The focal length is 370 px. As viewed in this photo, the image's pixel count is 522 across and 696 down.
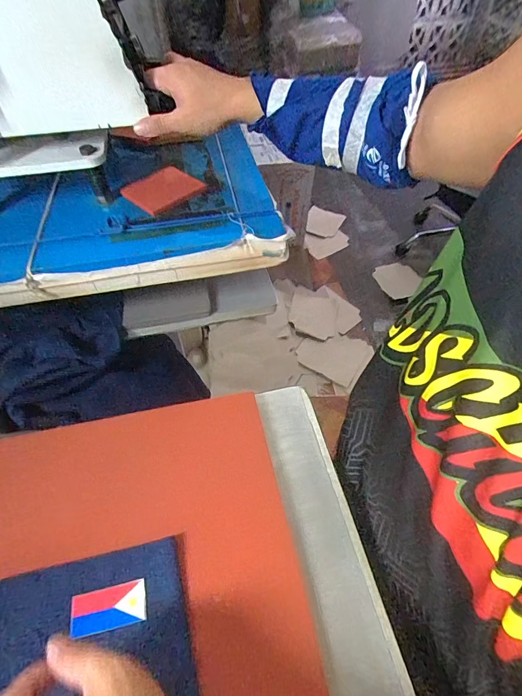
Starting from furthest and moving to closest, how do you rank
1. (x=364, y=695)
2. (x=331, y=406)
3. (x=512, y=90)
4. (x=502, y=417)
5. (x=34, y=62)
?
(x=331, y=406) → (x=34, y=62) → (x=364, y=695) → (x=512, y=90) → (x=502, y=417)

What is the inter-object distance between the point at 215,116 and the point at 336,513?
46.0 cm

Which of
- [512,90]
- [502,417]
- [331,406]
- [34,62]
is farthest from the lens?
[331,406]

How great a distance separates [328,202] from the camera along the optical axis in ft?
7.528

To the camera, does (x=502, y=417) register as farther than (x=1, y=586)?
No

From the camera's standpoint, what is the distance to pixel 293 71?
581 mm

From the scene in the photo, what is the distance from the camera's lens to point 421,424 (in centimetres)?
27.3

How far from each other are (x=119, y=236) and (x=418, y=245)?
1.982 meters

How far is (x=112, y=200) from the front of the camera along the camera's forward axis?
20.19 inches

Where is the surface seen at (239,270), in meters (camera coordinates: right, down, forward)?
(-0.029, -0.105, 0.498)

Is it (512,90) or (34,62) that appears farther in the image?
(34,62)

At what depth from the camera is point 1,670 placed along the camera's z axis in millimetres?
303

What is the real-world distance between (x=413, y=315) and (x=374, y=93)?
238 millimetres

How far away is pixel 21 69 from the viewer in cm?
46.4

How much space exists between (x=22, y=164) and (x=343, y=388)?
4.297 ft

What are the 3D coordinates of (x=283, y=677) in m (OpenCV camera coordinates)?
(0.020, 0.286, 0.322)

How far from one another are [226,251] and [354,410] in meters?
0.248

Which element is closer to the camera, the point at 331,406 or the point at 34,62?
the point at 34,62

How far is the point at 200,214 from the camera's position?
0.488 meters

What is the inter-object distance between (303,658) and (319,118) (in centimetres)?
52.8

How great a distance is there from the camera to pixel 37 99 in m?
0.503

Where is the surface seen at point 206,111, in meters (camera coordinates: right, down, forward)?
(-0.061, -0.268, 0.415)

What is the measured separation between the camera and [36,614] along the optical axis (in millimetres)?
327
